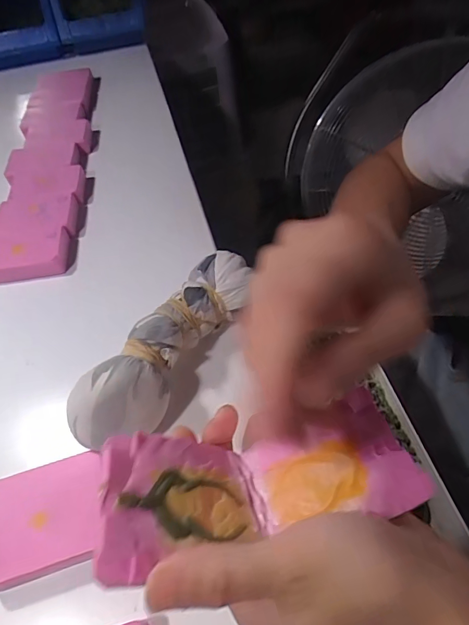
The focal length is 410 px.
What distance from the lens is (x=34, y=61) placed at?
0.599 m

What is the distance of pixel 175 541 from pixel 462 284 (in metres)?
0.979

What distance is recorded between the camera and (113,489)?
0.502ft

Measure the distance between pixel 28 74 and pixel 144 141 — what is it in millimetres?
187

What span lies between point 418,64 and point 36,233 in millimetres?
860

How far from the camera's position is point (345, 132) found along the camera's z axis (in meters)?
0.913

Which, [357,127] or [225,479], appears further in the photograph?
[357,127]

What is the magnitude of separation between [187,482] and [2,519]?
13.0 cm

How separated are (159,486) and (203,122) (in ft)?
2.585

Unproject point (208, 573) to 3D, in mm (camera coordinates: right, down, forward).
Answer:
(-9, 88, 139)

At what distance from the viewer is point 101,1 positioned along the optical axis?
585mm

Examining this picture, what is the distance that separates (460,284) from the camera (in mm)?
949

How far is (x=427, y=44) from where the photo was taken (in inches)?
32.87

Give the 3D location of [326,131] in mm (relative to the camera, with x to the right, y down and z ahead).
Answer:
(208, -407, 921)

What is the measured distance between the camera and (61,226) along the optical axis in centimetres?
37.0

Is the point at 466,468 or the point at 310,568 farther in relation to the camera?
the point at 466,468

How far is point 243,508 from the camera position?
17.9 centimetres

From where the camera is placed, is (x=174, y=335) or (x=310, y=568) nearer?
(x=310, y=568)

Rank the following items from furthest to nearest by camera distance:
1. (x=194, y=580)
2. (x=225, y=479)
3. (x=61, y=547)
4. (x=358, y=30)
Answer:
(x=358, y=30) > (x=61, y=547) > (x=225, y=479) > (x=194, y=580)

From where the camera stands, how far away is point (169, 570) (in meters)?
0.138

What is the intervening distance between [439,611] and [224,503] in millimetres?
85

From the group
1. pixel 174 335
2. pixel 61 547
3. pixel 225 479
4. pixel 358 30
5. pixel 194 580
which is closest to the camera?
pixel 194 580

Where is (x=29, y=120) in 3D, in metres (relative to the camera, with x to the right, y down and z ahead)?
(-0.233, -0.218, 0.466)
